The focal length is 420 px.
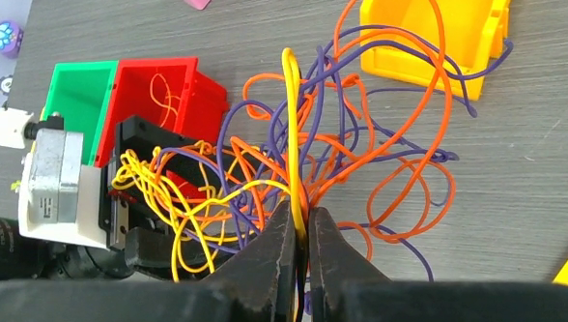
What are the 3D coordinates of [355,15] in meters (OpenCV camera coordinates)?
(0.083, -0.166, 0.474)

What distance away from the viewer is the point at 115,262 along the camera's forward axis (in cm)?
29.6

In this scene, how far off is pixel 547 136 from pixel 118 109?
0.47 m

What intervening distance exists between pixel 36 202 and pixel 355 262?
20.6 cm

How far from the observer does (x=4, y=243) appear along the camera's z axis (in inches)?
10.74

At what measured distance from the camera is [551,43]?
371 mm

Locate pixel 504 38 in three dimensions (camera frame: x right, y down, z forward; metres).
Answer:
(0.211, -0.117, 0.384)

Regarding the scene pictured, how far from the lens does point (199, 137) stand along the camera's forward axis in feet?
1.61

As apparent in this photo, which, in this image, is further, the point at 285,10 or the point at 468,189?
the point at 285,10

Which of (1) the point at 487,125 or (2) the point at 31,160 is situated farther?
(1) the point at 487,125

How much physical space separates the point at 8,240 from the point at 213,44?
1.196ft

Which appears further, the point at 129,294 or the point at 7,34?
the point at 7,34

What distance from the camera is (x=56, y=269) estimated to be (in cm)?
30.3

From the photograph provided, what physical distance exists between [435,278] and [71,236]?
0.30 metres

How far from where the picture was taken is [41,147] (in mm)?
231

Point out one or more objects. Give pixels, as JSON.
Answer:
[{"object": "cables", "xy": [363, 126]}, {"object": "yellow strand", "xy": [292, 126]}]

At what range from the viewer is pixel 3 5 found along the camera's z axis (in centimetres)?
82.5

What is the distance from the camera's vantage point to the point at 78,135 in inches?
9.63
